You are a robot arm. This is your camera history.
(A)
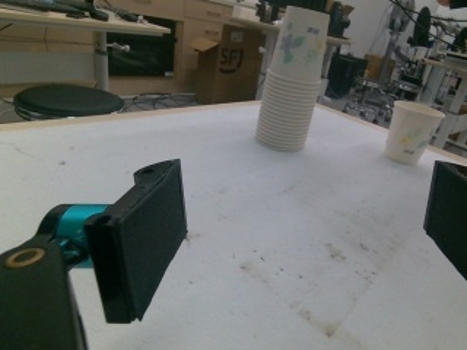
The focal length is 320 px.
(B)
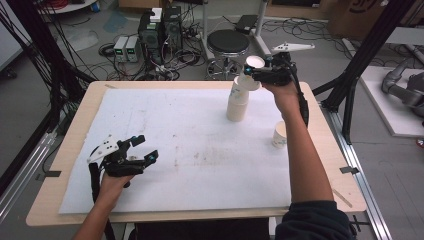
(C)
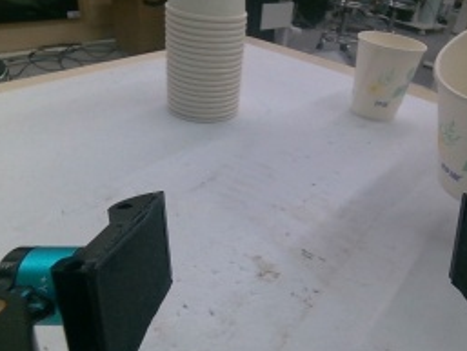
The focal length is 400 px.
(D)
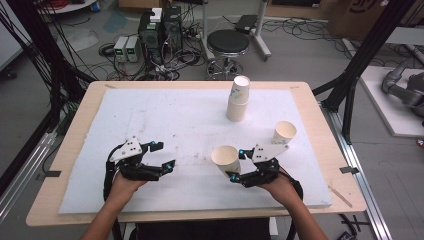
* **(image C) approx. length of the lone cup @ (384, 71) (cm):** 9.9
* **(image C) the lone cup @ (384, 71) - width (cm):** 6.1
